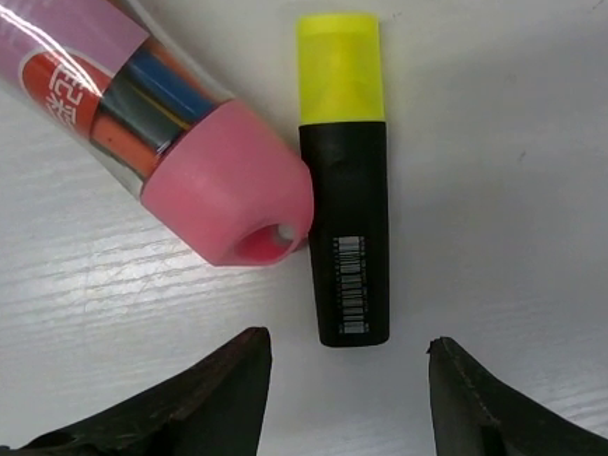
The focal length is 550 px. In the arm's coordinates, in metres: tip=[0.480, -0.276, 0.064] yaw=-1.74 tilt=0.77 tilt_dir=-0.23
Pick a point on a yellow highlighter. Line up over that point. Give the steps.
Yellow highlighter: pixel (338, 46)
Where the gripper would land: (344, 323)
Offset right in the image ~ -0.002 m
Offset up in the image ~ 0.086 m
Image right, in the arm's axes = (cos(yaw), sin(yaw)) = (cos(-1.74), sin(-1.74)) = (-0.168, -0.986)
Image up, in the arm's axes = (-sin(yaw), cos(yaw)) = (0.986, -0.168)
Move = offset right * image right + offset up * image up = -0.002 * (-0.168, -0.986) + 0.086 * (0.986, -0.168) = (0.085, -0.012) m
Target = tip + move = (0.480, -0.276) + (0.085, -0.012) = (0.565, -0.288) m
Distance to move = sqrt(0.085**2 + (-0.012)**2) = 0.086 m
Lined up before the move (within 0.02 m)? 0.086 >= 0.02, so no
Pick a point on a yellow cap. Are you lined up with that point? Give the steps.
Yellow cap: pixel (342, 86)
Where the gripper would land: (344, 323)
Offset right in the image ~ -0.001 m
Offset up in the image ~ 0.075 m
Image right, in the arm's axes = (cos(yaw), sin(yaw)) = (cos(-1.74), sin(-1.74)) = (-0.168, -0.986)
Image up, in the arm's axes = (-sin(yaw), cos(yaw)) = (0.986, -0.168)
Move = offset right * image right + offset up * image up = -0.001 * (-0.168, -0.986) + 0.075 * (0.986, -0.168) = (0.074, -0.012) m
Target = tip + move = (0.480, -0.276) + (0.074, -0.012) = (0.554, -0.288) m
Distance to move = sqrt(0.074**2 + (-0.012)**2) = 0.075 m
Lined up (within 0.02 m)? 0.075 >= 0.02, so no
